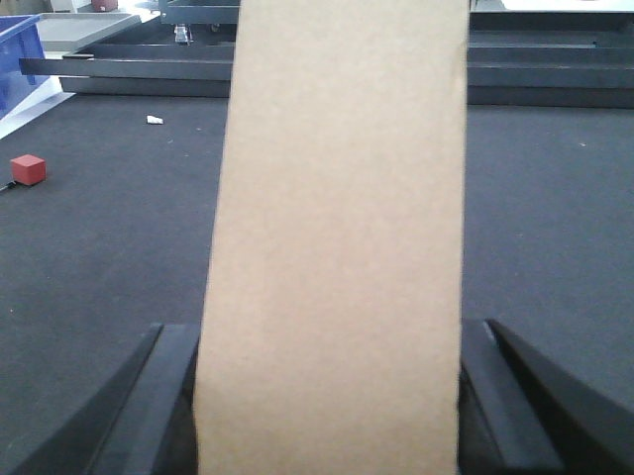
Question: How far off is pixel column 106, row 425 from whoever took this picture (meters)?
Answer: Its depth is about 0.076 m.

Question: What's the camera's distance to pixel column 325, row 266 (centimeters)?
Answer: That's 9.0 cm.

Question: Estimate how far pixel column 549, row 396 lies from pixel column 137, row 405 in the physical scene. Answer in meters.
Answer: About 0.066 m apart.

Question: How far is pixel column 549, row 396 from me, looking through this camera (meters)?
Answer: I'd estimate 0.077 m.

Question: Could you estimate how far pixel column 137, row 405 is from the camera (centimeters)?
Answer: Around 8.1 cm.

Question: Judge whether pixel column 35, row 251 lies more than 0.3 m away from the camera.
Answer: yes

